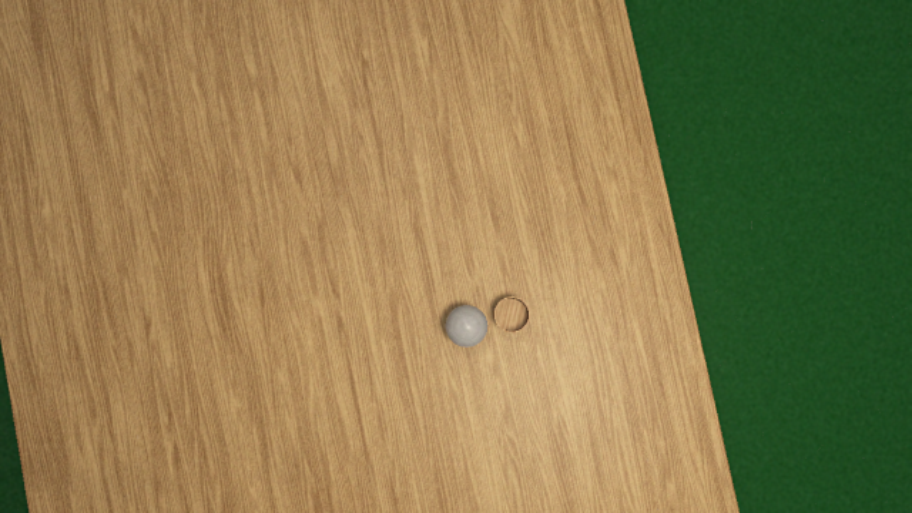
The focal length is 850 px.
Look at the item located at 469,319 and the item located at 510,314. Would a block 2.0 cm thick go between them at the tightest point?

no

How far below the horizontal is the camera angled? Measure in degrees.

~86 deg

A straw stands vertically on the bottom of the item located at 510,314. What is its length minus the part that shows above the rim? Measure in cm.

~2.4 cm

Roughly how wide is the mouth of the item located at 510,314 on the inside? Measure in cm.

~4.5 cm

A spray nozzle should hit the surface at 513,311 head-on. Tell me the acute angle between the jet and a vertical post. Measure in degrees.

~1 deg

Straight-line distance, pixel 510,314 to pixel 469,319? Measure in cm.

~7.7 cm

